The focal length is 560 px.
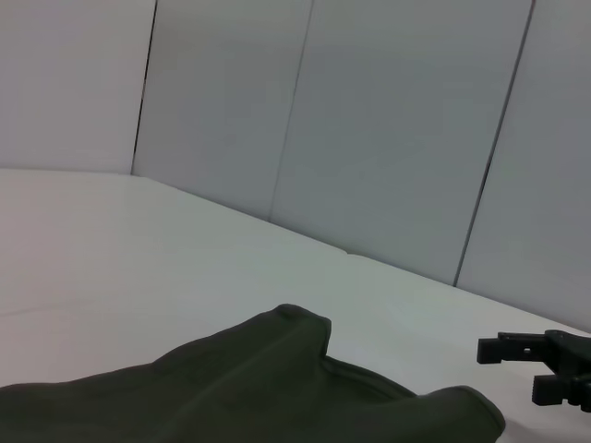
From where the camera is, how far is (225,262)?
2.445 feet

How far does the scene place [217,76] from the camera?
110.2 centimetres

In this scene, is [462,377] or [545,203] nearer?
[462,377]

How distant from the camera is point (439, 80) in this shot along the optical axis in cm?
87.9

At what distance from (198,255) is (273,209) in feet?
1.065

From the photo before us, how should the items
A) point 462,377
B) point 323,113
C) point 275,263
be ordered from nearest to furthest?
1. point 462,377
2. point 275,263
3. point 323,113

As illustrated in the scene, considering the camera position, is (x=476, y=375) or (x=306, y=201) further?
(x=306, y=201)

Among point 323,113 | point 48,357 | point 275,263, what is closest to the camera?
point 48,357

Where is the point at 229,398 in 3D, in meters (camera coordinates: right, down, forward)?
(-0.043, 0.124, 0.404)

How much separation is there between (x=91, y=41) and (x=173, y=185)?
31.4 centimetres

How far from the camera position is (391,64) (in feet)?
3.018

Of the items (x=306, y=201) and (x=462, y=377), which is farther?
(x=306, y=201)

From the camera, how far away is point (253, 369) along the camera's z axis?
44.7 centimetres

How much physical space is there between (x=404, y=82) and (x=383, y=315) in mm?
420

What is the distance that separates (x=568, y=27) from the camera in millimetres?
782

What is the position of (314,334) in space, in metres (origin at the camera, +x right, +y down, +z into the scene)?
(0.023, 0.103, 0.526)

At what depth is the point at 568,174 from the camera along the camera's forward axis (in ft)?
2.574

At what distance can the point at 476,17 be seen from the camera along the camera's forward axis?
84.5 centimetres

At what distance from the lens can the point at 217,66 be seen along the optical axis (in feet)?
3.608

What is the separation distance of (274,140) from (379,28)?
268 millimetres

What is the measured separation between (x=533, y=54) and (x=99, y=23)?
0.766m

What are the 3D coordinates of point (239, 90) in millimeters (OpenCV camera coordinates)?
(-95, -257, 1078)

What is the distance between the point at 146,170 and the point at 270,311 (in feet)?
2.382
